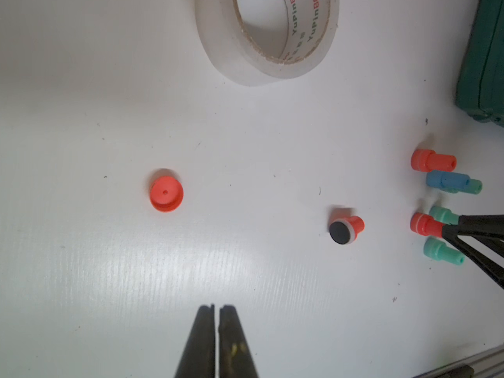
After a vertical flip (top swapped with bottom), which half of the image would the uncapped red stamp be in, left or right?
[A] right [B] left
[A]
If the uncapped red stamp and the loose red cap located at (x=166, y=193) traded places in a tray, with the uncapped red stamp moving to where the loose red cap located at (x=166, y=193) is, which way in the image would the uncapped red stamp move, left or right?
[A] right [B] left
[B]
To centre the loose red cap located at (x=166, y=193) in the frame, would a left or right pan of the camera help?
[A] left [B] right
[A]
